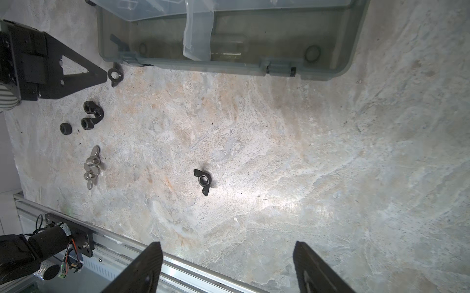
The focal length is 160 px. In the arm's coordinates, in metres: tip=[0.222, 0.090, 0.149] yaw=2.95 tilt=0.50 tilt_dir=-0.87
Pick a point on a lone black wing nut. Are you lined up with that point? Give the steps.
Lone black wing nut: at (202, 178)
Where the gripper would land: (265, 181)
Error right in the image ~ -0.095 m
Error up in the image ~ -0.006 m
Image right, in the arm's axes = (cos(yaw), sin(yaw)) = (cos(2.95), sin(2.95)) = (-0.982, 0.190)
Image up, in the arm's axes = (-sin(yaw), cos(yaw)) = (-0.190, -0.982)
Move = error right * image right + error up * image up = -0.095 * (-0.982, 0.190) + (-0.006) * (-0.190, -0.982) = (0.094, -0.012) m
Goal = tip + move = (0.222, 0.090) + (0.094, -0.012) = (0.316, 0.078) m
Length of the move = sqrt(0.094**2 + (-0.012)**2) = 0.095 m
Lined up (within 0.02 m)? 0.095 >= 0.02, so no
